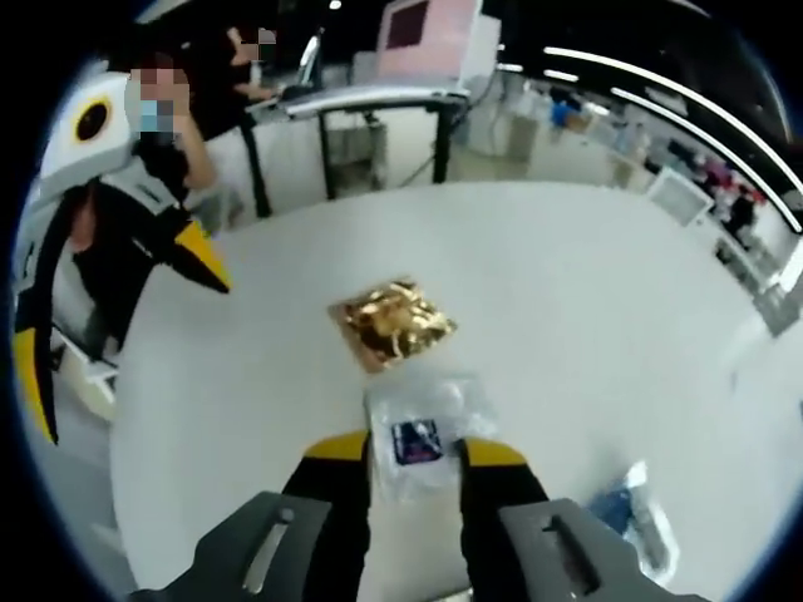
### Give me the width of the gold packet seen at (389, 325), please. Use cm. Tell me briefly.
The gold packet seen at (389, 325) is approximately 6.1 centimetres in width.

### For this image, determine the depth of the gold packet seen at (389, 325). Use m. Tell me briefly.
The camera is separated from the gold packet seen at (389, 325) by 0.165 metres.

